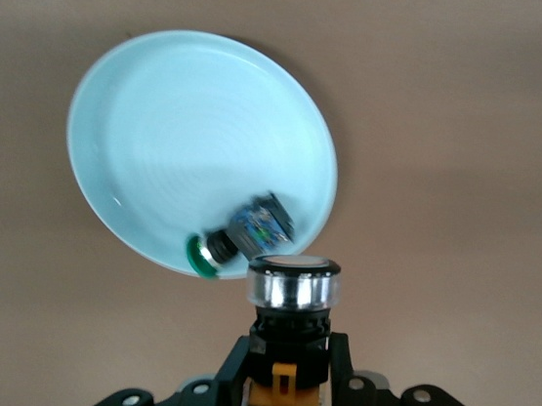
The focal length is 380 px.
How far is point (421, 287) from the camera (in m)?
0.341
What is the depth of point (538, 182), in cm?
28.9
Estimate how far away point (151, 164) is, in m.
0.283
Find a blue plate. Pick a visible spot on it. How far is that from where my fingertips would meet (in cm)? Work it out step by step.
Where the fingertips would meet: pixel (291, 356), depth: about 16.4 cm
Blue plate: pixel (187, 125), depth: about 26.8 cm
Forward = object depth - fingertip depth = 26.8 - 16.4 = 10.4 cm
Right of the fingertips: about -8.0 cm
Down from the fingertips: about -12.5 cm
Distance = sqrt(forward^2 + right^2 + down^2) = sqrt(10.4^2 + (-8.0)^2 + (-12.5)^2) = 18.1 cm
